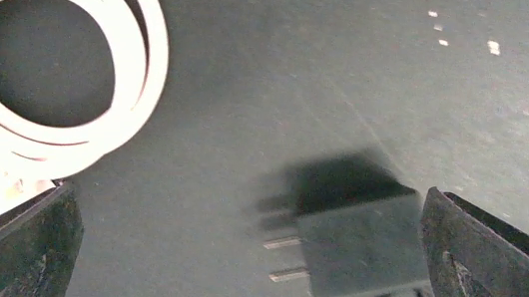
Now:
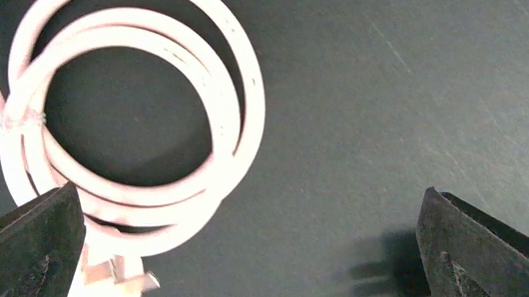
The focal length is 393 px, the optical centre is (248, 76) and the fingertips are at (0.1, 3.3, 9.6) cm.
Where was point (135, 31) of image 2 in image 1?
out of view
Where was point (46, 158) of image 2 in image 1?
out of view
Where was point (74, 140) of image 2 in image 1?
out of view
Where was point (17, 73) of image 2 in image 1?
out of view
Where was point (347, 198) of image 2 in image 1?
[250, 135]
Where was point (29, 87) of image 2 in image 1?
out of view
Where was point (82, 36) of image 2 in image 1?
out of view
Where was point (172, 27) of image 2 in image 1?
out of view
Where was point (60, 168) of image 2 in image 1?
out of view
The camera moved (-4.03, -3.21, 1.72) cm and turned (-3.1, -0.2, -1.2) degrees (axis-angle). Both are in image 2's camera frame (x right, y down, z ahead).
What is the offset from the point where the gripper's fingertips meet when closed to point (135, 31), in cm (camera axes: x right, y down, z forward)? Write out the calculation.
Same point in image 1: out of view, so can't triangulate
Depth by eye ≈ 14.0 cm
Right of the camera = (x - centre x) × depth / focal length = (135 - 248) × 14.0 / 393 = -4.0 cm
Down from the camera = (y - centre y) × depth / focal length = (31 - 76) × 14.0 / 393 = -1.6 cm
Offset = (right, down, depth) - fingertips = (-4.0, -1.6, 14.0) - (0.1, 3.3, 9.6) = (-4.1, -4.9, 4.4) cm
Would the fingertips close on that exact spot? no
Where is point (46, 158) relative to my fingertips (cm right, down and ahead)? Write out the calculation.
Same point in image 1: out of view, so can't triangulate
Depth by eye ≈ 15.1 cm
Right of the camera = (x - centre x) × depth / focal length = (46 - 248) × 15.1 / 393 = -7.8 cm
Down from the camera = (y - centre y) × depth / focal length = (158 - 76) × 15.1 / 393 = 3.2 cm
Offset = (right, down, depth) - fingertips = (-7.8, 3.2, 15.1) - (0.1, 3.3, 9.6) = (-7.9, -0.1, 5.5) cm
Would the fingertips close on that exact spot? no
